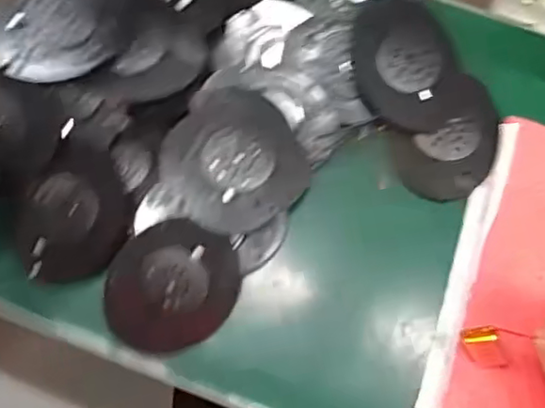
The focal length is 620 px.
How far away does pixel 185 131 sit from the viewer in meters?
0.375

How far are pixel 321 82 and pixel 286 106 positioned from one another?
0.028 metres

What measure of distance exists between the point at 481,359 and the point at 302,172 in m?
0.151

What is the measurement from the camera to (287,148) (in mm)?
379

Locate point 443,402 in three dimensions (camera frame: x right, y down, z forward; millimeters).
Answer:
(98, 114, 357)

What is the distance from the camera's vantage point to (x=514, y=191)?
38.9 centimetres

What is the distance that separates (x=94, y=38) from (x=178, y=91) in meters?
0.058

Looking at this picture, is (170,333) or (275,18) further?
(275,18)

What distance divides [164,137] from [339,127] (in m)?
0.108

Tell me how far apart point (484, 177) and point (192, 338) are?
207 mm

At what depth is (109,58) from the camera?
0.376 meters

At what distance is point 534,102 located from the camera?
0.409 meters

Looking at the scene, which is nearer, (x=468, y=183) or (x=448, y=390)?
(x=448, y=390)

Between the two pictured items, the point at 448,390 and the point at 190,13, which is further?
the point at 190,13

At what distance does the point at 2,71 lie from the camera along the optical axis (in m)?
0.361

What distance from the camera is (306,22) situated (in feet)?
1.315

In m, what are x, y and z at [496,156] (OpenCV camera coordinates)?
(0.143, -0.030, 0.397)

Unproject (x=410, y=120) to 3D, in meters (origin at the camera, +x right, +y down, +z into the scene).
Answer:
(0.087, -0.053, 0.394)

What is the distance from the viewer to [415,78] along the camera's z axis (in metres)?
0.392

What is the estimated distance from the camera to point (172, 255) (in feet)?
1.186

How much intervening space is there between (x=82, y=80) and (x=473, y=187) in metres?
0.250
